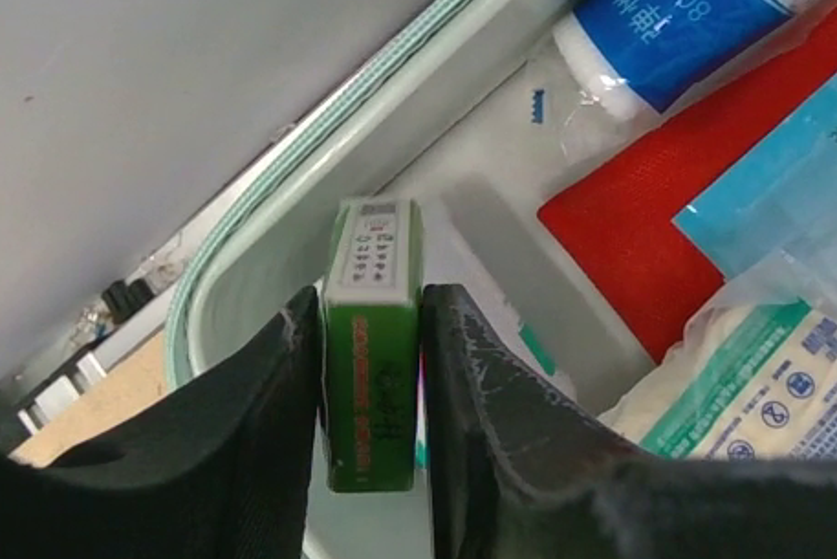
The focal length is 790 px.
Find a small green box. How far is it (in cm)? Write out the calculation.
Position in the image: (374, 257)
Edge pixels: (372, 198), (372, 490)
Apparent size = 490 - 198 = 292 px
True size ≈ 5.2 cm
Distance from the camera = focal length · true size / apparent size = 790 · 5.2 / 292 = 14.1 cm
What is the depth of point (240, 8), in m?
0.19
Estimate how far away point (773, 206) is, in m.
0.18
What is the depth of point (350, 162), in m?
0.16
